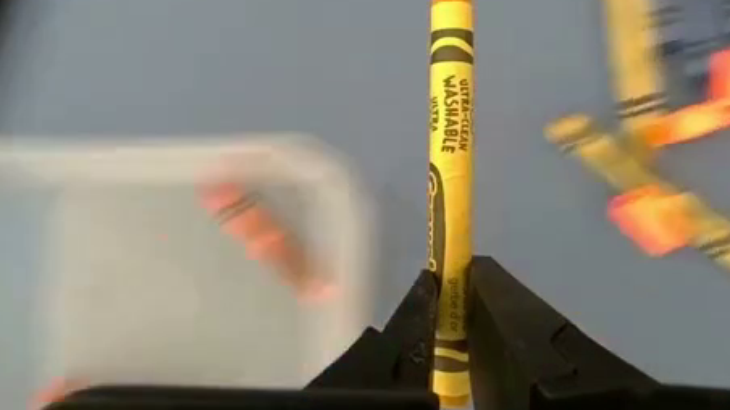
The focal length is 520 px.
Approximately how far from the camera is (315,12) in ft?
0.76

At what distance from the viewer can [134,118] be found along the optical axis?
0.26m

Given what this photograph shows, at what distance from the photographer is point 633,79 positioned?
18.8cm

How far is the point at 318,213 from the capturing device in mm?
225

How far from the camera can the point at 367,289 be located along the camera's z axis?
218mm

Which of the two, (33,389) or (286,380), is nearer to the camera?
(286,380)

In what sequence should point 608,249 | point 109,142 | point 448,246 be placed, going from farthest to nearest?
point 109,142 → point 608,249 → point 448,246

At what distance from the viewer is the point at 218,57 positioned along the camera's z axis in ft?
0.80

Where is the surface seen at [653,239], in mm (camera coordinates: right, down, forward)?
(104, 13, 186)

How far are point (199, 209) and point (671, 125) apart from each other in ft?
0.65

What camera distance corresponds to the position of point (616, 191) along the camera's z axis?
0.19 meters

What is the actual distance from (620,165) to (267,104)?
149 mm

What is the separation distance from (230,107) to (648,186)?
6.98 inches

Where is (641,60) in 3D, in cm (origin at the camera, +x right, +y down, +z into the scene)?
(10.2, -5.3, 18.7)

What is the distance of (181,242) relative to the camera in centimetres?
24.4

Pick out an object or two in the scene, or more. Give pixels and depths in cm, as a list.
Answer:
- yellow crayon [451,141]: 9.7 cm

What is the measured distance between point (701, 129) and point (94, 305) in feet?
0.89

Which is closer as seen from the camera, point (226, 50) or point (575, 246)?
point (575, 246)
